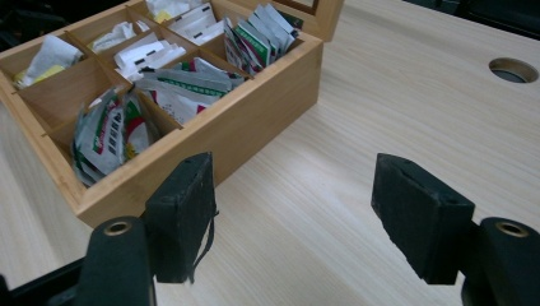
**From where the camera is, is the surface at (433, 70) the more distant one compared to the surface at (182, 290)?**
yes

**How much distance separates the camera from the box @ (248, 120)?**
23.0 centimeters

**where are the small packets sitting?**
They're in the compartments of the wooden box.

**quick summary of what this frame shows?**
A wrist or gripper camera view of two black gripper fingers over a light wood-grain tabletop, with a divided wooden box of small packets at the upper left.

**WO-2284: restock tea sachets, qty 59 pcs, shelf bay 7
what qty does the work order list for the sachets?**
It lists 59 pcs.

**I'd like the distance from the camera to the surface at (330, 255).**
20.7 centimeters

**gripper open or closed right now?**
The gripper is open.

